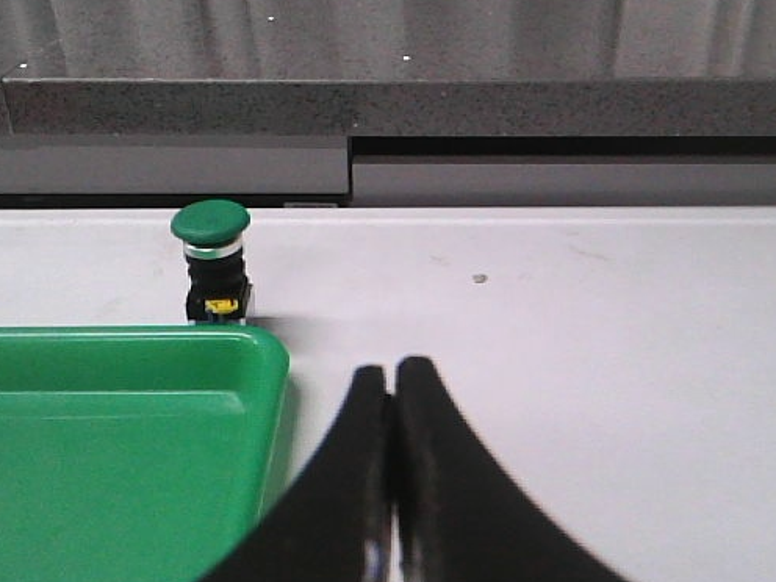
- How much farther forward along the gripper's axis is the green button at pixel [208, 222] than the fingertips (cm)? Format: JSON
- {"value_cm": 25.6}
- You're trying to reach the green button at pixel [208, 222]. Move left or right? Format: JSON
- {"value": "left"}
